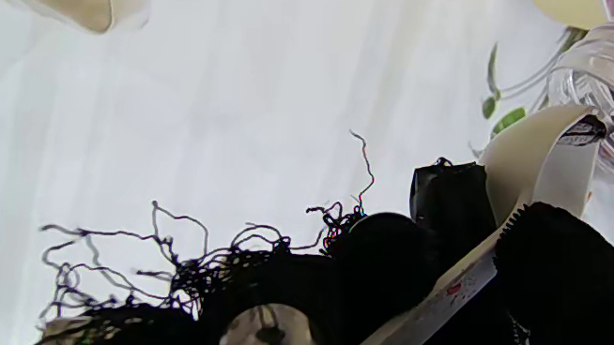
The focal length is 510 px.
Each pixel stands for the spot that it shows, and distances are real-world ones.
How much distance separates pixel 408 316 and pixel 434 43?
0.66 meters

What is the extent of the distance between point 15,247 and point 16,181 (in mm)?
53

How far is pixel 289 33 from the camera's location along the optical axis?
53.2cm

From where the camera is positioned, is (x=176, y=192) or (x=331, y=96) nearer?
(x=176, y=192)

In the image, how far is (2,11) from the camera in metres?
0.38

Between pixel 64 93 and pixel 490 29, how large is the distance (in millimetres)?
610

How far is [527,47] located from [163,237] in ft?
2.21

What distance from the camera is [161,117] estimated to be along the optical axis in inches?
18.57

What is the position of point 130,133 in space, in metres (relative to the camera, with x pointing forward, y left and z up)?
(0.457, 0.145, 0.031)

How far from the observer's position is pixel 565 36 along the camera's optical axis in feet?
2.87

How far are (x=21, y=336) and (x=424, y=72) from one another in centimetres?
54.1

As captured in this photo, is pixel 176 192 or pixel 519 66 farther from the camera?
pixel 519 66

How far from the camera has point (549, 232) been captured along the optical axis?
88mm

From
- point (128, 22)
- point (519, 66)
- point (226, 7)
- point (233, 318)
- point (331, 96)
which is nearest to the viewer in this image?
point (233, 318)

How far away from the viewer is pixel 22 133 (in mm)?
406

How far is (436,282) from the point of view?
0.09 m

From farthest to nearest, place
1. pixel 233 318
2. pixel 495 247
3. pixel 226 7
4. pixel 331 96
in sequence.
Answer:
1. pixel 331 96
2. pixel 226 7
3. pixel 495 247
4. pixel 233 318

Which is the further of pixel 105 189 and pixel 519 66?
pixel 519 66

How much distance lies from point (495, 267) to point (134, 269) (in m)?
0.45

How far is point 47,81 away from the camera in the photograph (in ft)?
1.34

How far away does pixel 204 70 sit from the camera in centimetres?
48.4

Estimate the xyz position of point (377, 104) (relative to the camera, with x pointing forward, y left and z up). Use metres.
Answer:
(0.651, -0.092, 0.085)

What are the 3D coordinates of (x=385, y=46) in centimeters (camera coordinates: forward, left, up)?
(62.9, -9.7, 15.2)
